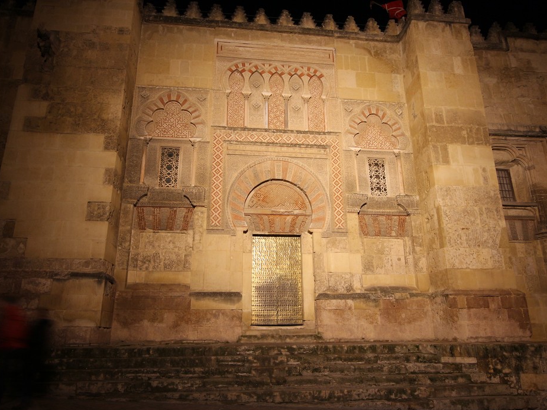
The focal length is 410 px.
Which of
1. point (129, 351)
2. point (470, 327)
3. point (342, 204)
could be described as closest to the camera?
point (129, 351)

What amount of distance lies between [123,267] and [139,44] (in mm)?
4598

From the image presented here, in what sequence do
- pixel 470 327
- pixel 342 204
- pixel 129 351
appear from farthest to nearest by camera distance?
1. pixel 342 204
2. pixel 470 327
3. pixel 129 351

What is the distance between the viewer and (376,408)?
4776 millimetres

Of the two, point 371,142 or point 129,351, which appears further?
point 371,142

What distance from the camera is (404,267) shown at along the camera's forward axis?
7881 millimetres

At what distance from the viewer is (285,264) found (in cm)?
779

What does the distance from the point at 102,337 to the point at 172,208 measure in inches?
96.8

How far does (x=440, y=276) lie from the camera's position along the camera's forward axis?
727 cm

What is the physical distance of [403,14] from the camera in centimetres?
986

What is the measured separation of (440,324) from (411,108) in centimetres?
440

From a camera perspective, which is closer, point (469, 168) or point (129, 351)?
point (129, 351)

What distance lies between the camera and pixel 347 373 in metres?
5.58

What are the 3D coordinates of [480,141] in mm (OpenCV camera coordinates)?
(4048, -1246, 7986)

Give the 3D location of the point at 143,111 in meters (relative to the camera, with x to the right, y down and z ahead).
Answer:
(-2.56, -1.84, 8.04)

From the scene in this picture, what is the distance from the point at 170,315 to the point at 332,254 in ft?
10.2

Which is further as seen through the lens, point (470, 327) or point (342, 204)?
point (342, 204)

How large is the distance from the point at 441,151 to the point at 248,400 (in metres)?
5.67

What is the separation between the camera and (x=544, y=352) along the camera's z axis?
6135mm

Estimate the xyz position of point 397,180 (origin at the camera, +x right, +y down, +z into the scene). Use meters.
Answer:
(2.53, -0.51, 8.38)

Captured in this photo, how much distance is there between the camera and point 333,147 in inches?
329

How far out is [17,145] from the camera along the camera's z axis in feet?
22.4

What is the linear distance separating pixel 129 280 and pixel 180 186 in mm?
1912
